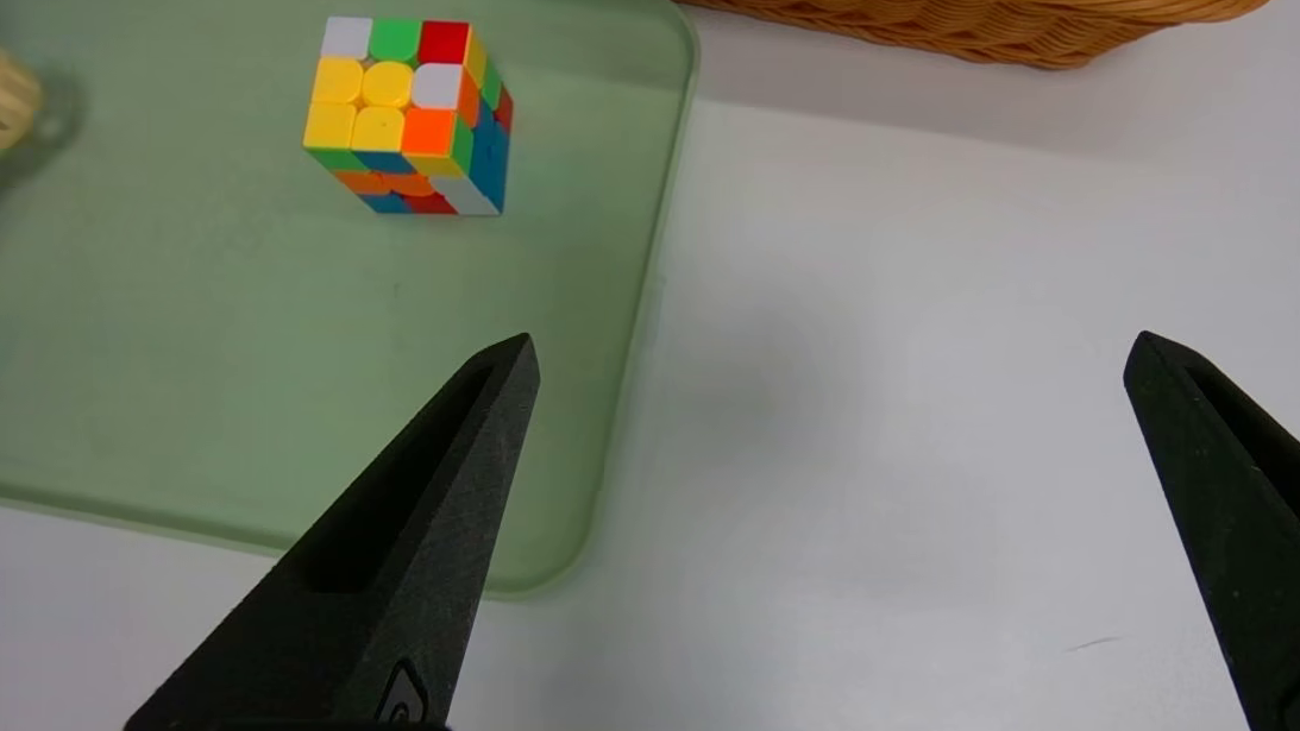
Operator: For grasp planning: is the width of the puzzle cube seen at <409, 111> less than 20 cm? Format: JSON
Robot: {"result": true}
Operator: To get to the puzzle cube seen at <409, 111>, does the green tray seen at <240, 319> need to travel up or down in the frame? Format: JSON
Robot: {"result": "up"}
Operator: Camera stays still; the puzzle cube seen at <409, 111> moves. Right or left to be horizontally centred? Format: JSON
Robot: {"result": "right"}
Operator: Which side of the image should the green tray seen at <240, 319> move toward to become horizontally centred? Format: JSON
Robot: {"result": "right"}
